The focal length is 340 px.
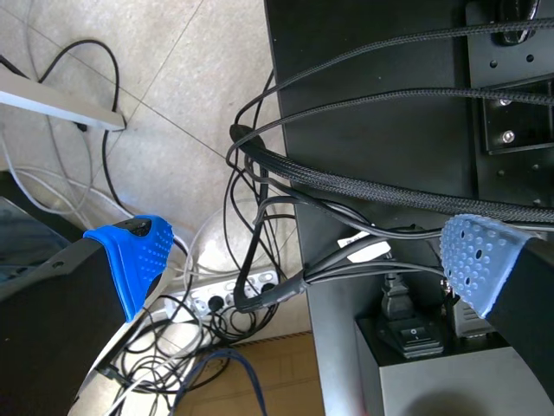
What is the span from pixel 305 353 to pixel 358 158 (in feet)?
1.822

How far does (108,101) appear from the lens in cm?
76.7

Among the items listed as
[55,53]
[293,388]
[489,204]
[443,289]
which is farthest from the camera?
[55,53]

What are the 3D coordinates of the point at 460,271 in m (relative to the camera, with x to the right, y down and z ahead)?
(0.053, 0.017, 0.099)

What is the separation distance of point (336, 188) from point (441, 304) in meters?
0.147

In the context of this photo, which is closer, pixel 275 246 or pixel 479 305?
pixel 479 305

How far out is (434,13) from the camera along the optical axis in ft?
0.925

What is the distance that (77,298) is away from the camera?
0.243 feet

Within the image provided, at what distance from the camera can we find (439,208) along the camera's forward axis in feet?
0.887

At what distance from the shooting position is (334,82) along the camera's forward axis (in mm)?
291

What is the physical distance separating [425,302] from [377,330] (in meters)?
0.057

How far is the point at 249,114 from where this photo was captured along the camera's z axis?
0.773 meters

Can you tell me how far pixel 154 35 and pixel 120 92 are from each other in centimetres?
14.6

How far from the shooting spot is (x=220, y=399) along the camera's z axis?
2.123 ft

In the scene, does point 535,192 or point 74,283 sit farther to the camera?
point 535,192

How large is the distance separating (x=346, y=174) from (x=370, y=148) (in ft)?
0.100

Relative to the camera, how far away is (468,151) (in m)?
0.300

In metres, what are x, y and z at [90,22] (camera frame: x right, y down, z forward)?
(-0.416, -0.425, 0.741)

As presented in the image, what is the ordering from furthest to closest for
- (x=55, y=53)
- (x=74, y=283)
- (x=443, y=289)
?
(x=55, y=53) > (x=443, y=289) > (x=74, y=283)

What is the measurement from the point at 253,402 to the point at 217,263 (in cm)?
31.5

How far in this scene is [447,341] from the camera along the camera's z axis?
25.9 centimetres

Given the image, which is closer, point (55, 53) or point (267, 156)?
point (267, 156)

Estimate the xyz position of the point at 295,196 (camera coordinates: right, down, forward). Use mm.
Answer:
(14, -16, 291)
